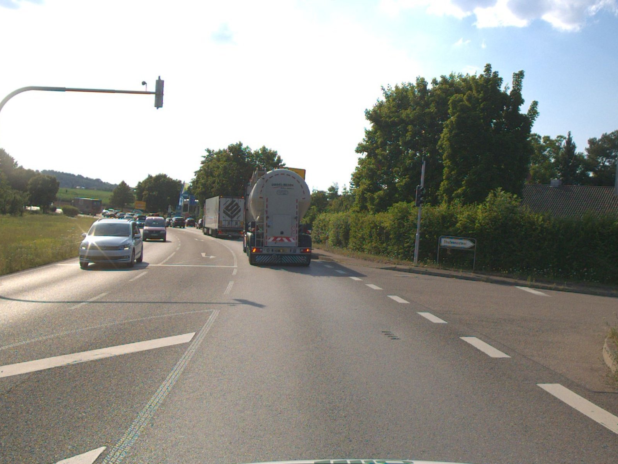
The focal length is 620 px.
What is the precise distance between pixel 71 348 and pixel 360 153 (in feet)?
112

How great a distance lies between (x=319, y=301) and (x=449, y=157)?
65.8 ft

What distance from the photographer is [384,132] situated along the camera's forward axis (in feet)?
127

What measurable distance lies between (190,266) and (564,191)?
49.9 m

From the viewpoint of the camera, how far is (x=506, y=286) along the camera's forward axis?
69.3 ft

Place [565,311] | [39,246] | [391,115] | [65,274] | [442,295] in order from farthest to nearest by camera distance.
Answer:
[391,115] → [39,246] → [65,274] → [442,295] → [565,311]

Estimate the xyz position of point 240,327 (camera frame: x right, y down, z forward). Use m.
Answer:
(-1.07, 1.43, 9.83)

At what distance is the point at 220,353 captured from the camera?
771 centimetres

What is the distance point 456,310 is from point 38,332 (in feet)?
25.1

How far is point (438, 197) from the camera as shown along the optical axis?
32.4 m

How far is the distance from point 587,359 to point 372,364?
273cm

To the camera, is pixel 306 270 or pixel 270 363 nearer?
pixel 270 363

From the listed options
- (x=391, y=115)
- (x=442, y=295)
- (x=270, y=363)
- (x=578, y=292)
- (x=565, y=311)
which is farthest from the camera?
(x=391, y=115)

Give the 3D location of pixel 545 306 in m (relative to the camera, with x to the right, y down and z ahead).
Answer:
(5.75, 1.72, 14.99)

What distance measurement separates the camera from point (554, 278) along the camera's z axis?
76.8 feet

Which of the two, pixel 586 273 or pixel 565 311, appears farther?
pixel 586 273

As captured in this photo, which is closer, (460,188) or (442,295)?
(442,295)

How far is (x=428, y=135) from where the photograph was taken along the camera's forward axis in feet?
119

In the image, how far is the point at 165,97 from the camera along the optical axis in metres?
20.5

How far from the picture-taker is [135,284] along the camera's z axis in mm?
16403

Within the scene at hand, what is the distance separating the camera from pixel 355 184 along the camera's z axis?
4235cm

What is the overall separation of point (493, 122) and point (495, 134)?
1.17 metres

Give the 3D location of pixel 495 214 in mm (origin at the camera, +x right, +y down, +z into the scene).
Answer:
(8103, -752, 26871)
